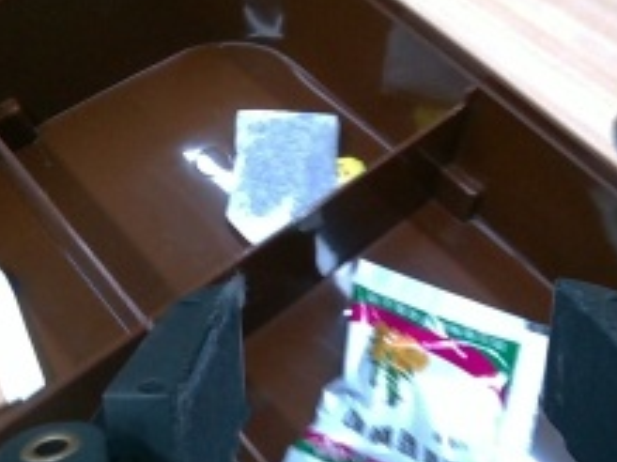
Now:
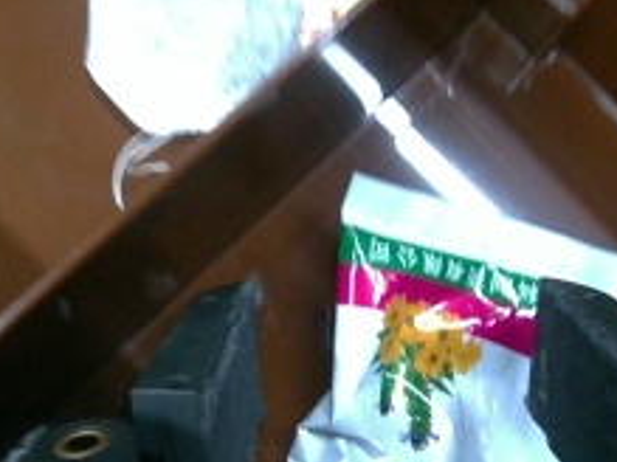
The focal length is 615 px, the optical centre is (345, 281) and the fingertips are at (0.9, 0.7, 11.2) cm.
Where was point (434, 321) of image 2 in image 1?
[402, 340]
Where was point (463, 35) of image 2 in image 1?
[420, 210]
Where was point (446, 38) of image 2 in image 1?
[410, 210]
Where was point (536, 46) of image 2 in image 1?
[461, 215]
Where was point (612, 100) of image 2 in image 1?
[505, 243]
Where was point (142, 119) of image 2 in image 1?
[249, 239]
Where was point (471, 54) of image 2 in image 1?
[426, 220]
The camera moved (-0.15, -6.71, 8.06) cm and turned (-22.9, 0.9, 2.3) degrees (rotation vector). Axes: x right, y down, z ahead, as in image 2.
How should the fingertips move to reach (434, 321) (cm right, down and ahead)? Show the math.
Match in image 1: (402, 340)
Lens distortion: small
With the camera's turn undone = (402, 340) rotated by (22.9, -0.9, -2.3) degrees = (392, 86)
Disparity in y = 86 − 321 = -235 px
Pixels from centre = 86 − 281 = -195 px
Depth = (focal length × move down − pixels from centre × move ahead) ÷ disparity = (615 × (-6.71) − (-195) × 8.06) ÷ (-235) = (-4126.65 − (-1571.7)) ÷ (-235) = -2554.95 ÷ (-235) = 10.9 cm
Right of the camera = (x − centre x) × depth ÷ focal length = (434 − 345) × 10.9 ÷ 615 = 1.6 cm
Down from the camera = (y − centre y) × depth ÷ focal length = (321 − 281) × 10.9 ÷ 615 = 0.7 cm
From the fingertips = (right, down, depth) − fingertips = (1.6, 0.7, 10.9) − (0.9, 0.7, 11.2) = (0.7, 0.0, -0.3) cm
Would the fingertips close on that exact spot? yes
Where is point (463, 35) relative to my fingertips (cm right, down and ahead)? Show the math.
Match in image 1: (420, 210)
Lens distortion: small
With the camera's turn undone = (420, 210) rotated by (22.9, -0.9, -2.3) degrees = (411, -70)
Disparity in y = -70 − 35 = -105 px
Pixels from centre = -70 − 281 = -351 px
Depth = (focal length × move down − pixels from centre × move ahead) ÷ disparity = (615 × (-6.71) − (-351) × 8.06) ÷ (-105) = (-4126.65 − (-2829.06)) ÷ (-105) = -1297.59 ÷ (-105) = 12.4 cm
Right of the camera = (x − centre x) × depth ÷ focal length = (463 − 345) × 12.4 ÷ 615 = 2.4 cm
Down from the camera = (y − centre y) × depth ÷ focal length = (35 − 281) × 12.4 ÷ 615 = -5.0 cm
From the fingertips = (right, down, depth) − fingertips = (2.4, -5.0, 12.4) − (0.9, 0.7, 11.2) = (1.5, -5.7, 1.2) cm
Would the fingertips close on that exact spot? no
